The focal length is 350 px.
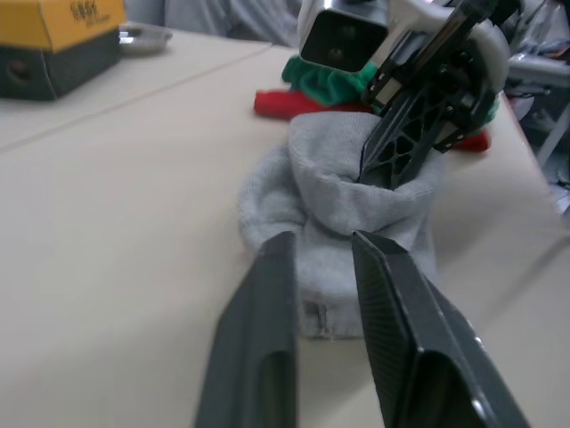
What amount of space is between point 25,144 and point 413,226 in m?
0.289

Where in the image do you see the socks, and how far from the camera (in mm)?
[338, 209], 135 mm

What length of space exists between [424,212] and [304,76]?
0.257m

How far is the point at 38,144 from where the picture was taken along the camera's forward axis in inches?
10.60

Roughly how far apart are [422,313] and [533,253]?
210 millimetres

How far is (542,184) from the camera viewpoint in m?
0.315

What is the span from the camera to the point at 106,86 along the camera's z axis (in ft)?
1.286

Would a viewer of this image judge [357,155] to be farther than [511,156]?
No

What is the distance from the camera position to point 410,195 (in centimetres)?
14.0

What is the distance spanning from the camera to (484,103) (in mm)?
179

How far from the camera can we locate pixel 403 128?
0.574 ft

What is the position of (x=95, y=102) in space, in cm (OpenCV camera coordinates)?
(-19.1, -11.2, 35.2)

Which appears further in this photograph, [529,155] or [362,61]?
[529,155]

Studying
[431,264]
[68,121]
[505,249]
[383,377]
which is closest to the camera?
[383,377]

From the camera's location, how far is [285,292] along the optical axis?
66 mm

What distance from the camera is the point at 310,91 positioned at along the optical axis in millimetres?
362

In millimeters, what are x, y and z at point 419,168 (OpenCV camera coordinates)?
(65, -22, 168)

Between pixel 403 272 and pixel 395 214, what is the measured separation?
7.0 cm
